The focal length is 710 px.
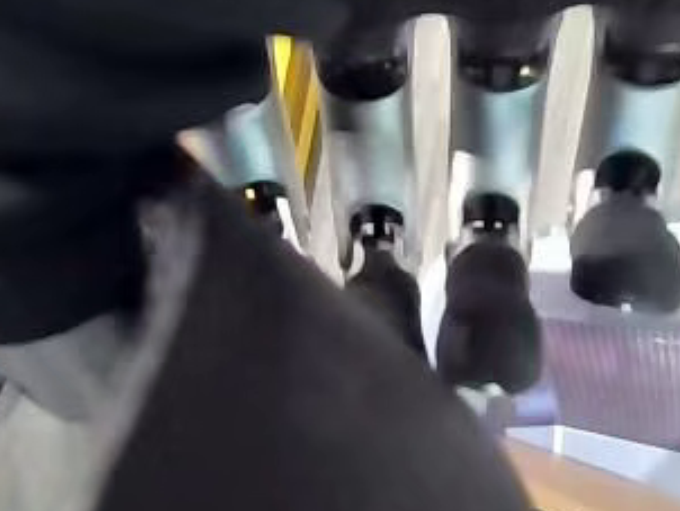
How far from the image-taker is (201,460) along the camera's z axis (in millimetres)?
65

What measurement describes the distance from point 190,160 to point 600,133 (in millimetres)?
82

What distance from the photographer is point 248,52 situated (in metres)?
0.067

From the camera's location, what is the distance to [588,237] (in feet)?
0.404

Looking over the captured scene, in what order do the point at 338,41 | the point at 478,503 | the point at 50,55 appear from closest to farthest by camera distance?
1. the point at 50,55
2. the point at 478,503
3. the point at 338,41

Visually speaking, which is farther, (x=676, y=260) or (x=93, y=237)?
(x=676, y=260)

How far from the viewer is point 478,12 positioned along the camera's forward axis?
0.092 m

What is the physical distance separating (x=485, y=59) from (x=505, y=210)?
0.114ft

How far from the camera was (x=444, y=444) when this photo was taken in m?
0.080

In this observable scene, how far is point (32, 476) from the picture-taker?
8.2cm

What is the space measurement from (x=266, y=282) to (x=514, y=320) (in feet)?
0.196

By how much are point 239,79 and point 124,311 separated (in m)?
0.025

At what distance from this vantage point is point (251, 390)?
69mm

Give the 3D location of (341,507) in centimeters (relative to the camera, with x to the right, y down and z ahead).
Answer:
(0.0, 2.5, 6.8)

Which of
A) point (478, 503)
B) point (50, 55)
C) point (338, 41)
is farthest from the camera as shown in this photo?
point (338, 41)

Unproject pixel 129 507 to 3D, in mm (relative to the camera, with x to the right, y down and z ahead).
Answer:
(-19, 23, 63)

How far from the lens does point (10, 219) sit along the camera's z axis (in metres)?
0.064

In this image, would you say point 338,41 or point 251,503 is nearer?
point 251,503

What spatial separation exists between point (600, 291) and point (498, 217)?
0.027m

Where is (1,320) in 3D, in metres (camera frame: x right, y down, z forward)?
(-0.033, 0.007, 0.070)

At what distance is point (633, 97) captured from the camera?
0.118m

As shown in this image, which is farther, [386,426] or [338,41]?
[338,41]
